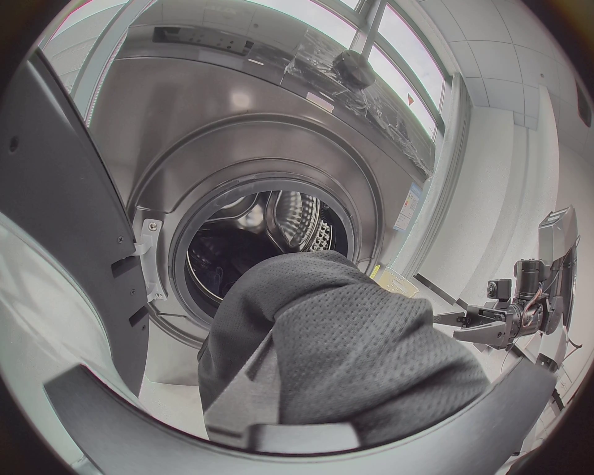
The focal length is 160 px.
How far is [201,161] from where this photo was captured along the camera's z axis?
5.84 inches

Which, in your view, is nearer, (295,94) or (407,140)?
(295,94)

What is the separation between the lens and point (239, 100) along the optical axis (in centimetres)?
12.9

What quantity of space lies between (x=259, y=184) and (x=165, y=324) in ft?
0.924

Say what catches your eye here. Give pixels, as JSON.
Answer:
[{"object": "garment", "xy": [346, 346]}]

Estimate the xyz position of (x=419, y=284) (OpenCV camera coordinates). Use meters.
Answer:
(1.668, 0.631, 1.794)

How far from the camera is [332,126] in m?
0.175

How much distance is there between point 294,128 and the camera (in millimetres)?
166

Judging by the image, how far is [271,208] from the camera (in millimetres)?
494

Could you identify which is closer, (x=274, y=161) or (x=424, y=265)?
(x=274, y=161)

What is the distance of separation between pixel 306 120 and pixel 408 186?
0.810 feet

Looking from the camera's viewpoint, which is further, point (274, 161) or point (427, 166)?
point (427, 166)

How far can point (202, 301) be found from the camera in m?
0.257

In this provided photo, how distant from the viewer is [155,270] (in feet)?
0.556

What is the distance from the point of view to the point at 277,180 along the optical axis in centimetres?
18.7

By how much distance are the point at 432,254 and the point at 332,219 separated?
2272mm

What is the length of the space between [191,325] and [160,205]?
0.695 feet

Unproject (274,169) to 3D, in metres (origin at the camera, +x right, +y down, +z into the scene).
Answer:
(-0.026, -0.082, 0.183)
